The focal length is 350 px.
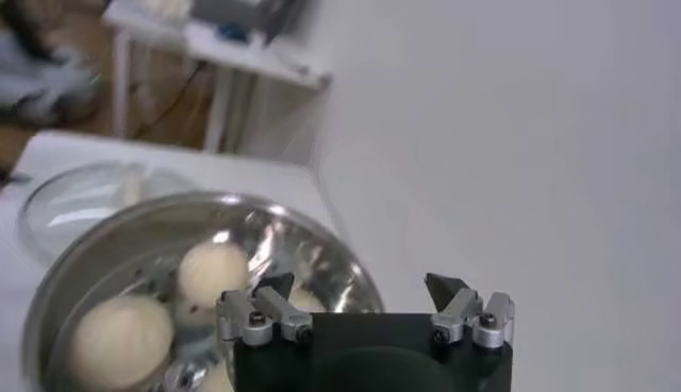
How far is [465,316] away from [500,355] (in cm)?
2.5

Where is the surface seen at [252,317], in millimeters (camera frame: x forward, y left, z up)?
(147, 39, -51)

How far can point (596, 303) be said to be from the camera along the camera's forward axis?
342mm

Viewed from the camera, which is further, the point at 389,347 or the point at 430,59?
the point at 430,59

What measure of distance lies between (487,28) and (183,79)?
2241 mm

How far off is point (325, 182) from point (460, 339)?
75.6 cm

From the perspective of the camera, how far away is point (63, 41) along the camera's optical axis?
7.412 feet

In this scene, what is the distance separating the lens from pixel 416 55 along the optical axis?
0.62 m

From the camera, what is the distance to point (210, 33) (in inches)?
34.99

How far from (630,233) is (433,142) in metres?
0.30

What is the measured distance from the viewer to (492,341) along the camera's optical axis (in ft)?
0.47

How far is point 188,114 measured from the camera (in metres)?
2.09

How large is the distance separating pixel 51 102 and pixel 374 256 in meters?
1.94

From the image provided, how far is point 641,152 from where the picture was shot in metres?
0.32

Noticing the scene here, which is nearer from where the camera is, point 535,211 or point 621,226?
point 621,226

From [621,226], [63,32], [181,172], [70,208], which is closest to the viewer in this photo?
[621,226]

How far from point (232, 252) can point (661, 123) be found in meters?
0.43

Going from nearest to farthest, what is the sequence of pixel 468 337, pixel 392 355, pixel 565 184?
pixel 392 355, pixel 468 337, pixel 565 184

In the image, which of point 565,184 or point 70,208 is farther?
point 70,208

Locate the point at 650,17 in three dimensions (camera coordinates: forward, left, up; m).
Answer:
(0.324, -0.286, 0.168)

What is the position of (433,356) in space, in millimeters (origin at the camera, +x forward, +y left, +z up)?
(139, -36, -63)

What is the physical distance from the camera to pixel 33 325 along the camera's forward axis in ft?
0.79

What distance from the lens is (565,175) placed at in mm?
377
